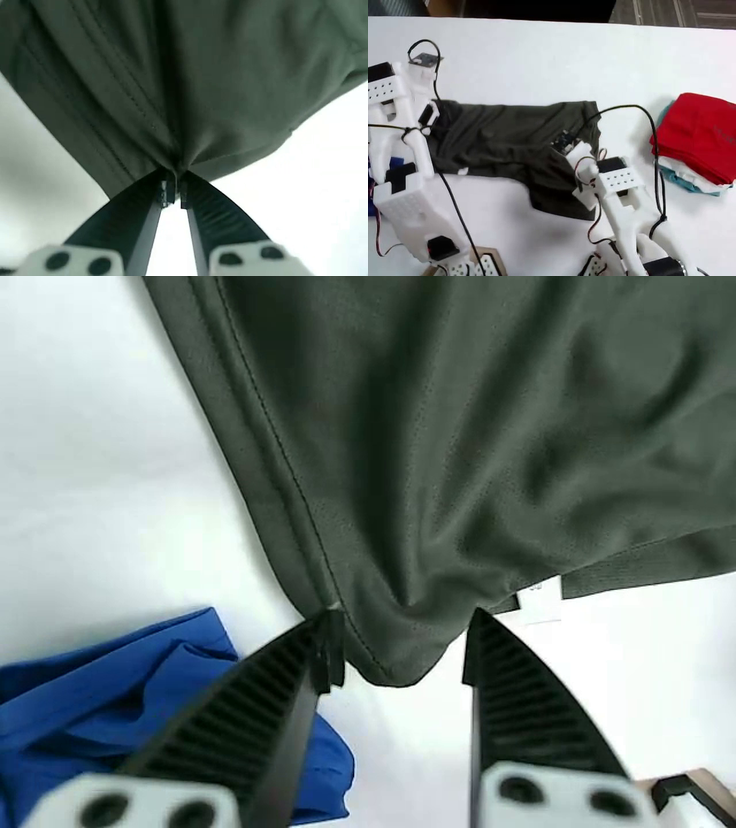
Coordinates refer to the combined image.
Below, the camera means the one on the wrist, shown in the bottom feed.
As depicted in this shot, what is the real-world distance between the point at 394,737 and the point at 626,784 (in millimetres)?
164

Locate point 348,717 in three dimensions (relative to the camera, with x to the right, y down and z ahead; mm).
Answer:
(-9, 71, 224)

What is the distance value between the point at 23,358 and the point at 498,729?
16.7 centimetres

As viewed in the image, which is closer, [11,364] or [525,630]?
[11,364]

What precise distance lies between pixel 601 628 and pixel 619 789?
147mm

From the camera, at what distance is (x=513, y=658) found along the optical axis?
0.108 m

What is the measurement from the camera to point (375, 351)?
158 mm

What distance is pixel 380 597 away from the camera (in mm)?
192

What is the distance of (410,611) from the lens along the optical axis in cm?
19.4

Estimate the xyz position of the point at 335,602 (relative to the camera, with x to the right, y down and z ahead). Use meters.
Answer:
(-0.012, 0.019, 0.192)

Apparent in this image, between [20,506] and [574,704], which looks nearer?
[574,704]

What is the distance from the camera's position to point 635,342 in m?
0.160

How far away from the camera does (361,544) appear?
0.611ft

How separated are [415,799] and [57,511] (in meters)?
0.197

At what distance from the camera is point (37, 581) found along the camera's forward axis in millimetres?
189

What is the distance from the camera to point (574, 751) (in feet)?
0.271

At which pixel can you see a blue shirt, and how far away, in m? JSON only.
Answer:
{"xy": [115, 701], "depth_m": 0.193}

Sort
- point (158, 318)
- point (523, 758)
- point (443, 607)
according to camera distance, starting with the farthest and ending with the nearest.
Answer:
1. point (443, 607)
2. point (158, 318)
3. point (523, 758)
